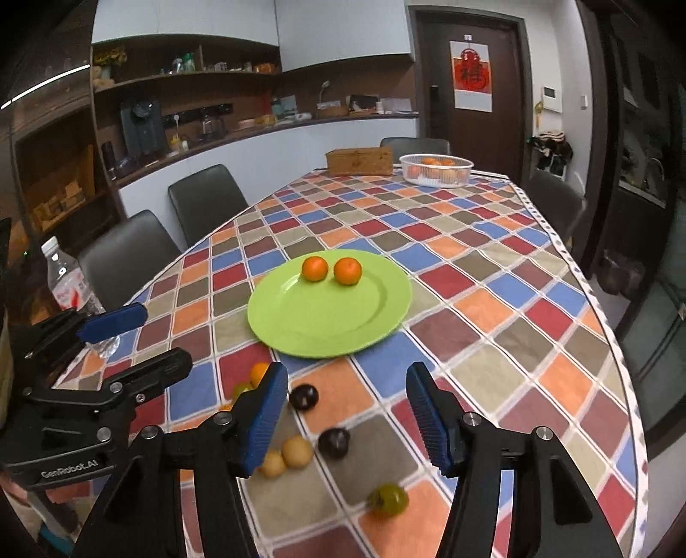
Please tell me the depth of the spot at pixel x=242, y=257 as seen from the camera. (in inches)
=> approx. 19.9 in
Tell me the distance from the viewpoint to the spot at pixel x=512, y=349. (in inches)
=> approx. 10.4 in
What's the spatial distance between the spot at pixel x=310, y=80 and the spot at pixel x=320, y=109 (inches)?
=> approx. 13.0 in
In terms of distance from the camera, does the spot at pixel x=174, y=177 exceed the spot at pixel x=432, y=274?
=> yes
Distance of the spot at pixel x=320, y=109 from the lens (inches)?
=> approx. 71.8 in
